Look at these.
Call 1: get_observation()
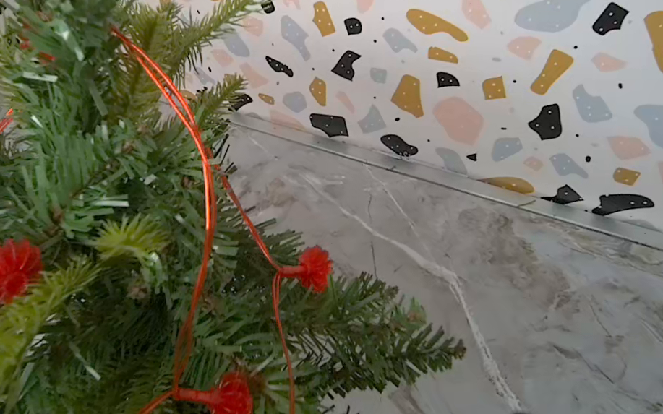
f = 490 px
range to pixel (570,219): 57 cm
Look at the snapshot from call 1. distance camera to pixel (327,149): 66 cm
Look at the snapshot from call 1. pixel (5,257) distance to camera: 15 cm
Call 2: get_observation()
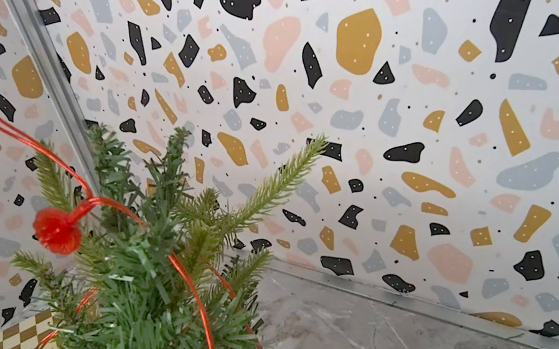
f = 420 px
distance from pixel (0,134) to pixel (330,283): 62 cm
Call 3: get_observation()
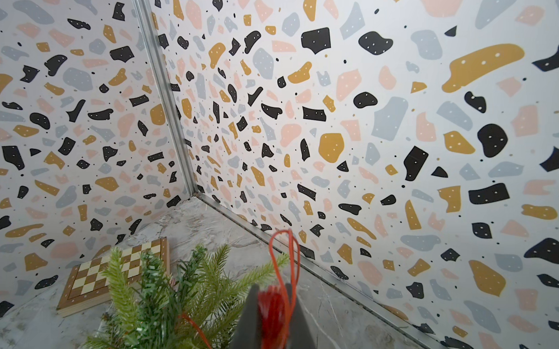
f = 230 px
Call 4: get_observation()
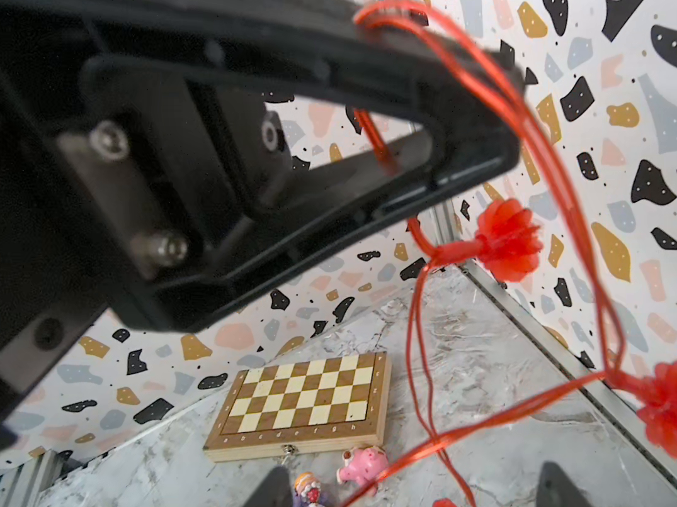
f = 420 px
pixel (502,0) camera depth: 39 cm
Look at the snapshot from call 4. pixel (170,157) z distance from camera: 8 cm
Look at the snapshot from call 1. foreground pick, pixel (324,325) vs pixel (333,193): pixel (324,325)
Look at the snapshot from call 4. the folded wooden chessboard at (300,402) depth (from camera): 60 cm
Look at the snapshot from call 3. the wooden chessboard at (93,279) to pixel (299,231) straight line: 55 cm
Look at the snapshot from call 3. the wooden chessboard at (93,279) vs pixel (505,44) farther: the wooden chessboard at (93,279)
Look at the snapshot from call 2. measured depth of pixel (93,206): 19 cm
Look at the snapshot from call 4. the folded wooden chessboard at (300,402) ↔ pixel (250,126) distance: 54 cm
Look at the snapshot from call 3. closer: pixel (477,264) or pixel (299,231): pixel (477,264)
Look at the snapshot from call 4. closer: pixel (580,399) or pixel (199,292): pixel (199,292)
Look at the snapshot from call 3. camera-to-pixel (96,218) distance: 69 cm
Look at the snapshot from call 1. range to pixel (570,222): 57 cm
